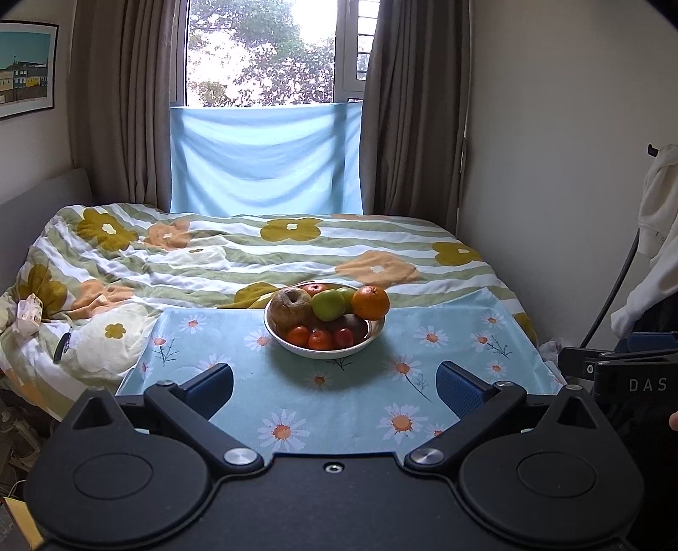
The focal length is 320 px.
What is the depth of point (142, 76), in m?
1.116
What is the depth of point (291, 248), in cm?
122.8
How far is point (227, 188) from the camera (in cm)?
169.4
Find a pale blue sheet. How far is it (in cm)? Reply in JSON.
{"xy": [286, 159], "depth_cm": 165.8}
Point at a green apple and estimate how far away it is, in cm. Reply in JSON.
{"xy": [328, 304], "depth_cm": 48.9}
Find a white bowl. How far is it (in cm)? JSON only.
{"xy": [375, 328], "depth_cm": 51.1}
